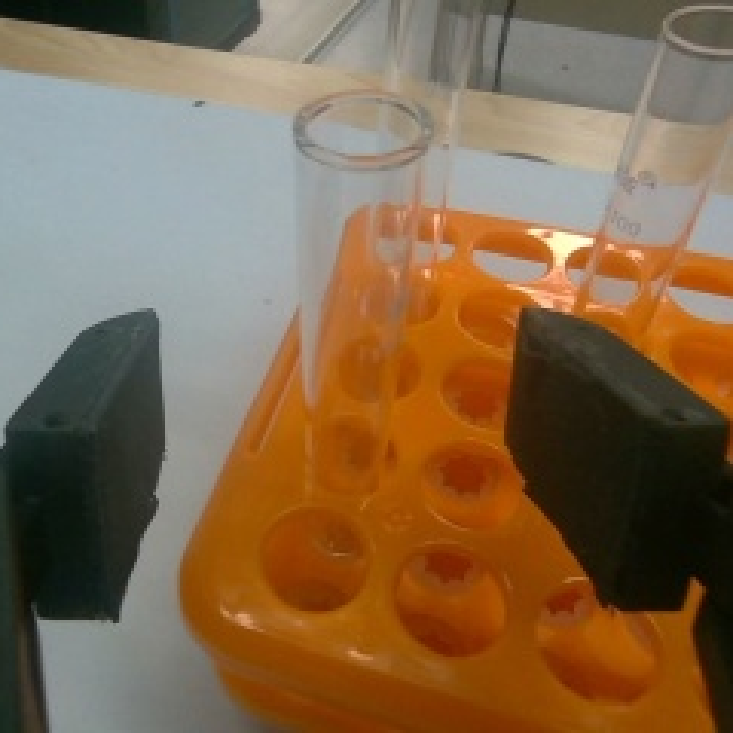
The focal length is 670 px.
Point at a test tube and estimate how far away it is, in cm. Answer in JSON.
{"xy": [719, 38], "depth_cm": 9.3}
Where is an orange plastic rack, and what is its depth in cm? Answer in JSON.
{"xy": [392, 606], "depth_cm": 10.5}
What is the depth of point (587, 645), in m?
0.100
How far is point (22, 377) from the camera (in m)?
0.202
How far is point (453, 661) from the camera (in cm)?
9.9
